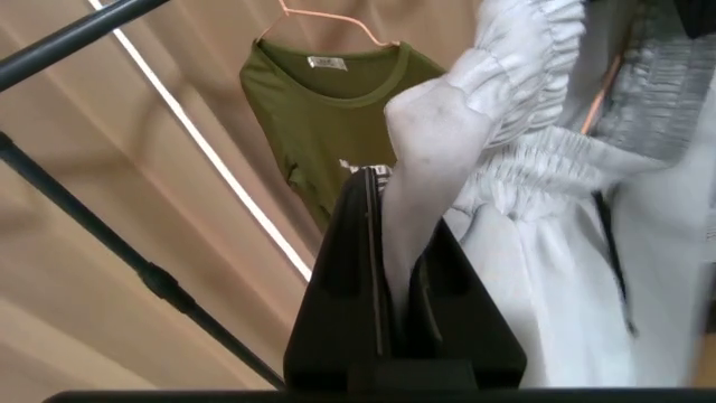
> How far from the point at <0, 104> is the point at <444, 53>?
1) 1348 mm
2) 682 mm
2
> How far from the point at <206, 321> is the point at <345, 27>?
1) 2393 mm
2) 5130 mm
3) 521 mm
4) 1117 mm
3
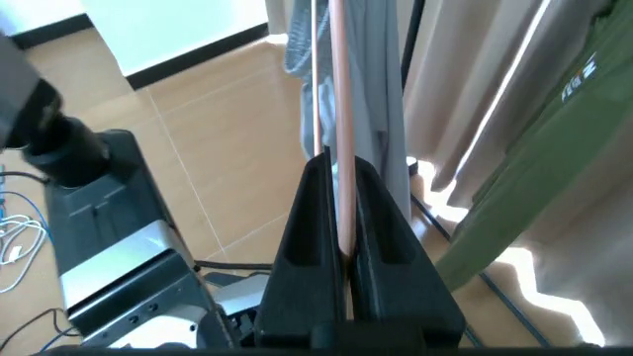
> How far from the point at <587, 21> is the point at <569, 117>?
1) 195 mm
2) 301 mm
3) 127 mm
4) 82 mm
2
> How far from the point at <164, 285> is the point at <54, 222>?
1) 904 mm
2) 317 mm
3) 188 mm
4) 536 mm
3
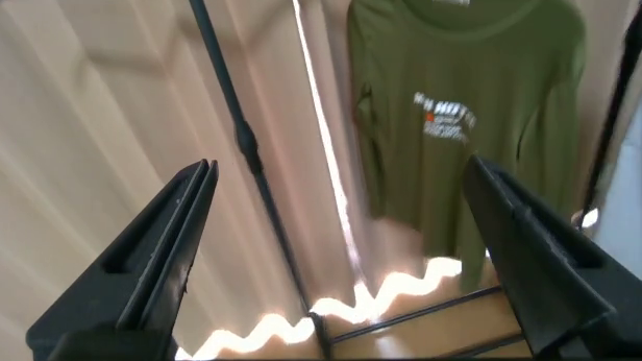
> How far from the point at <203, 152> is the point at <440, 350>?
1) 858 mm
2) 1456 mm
1
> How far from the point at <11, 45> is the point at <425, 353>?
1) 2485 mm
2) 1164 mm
2
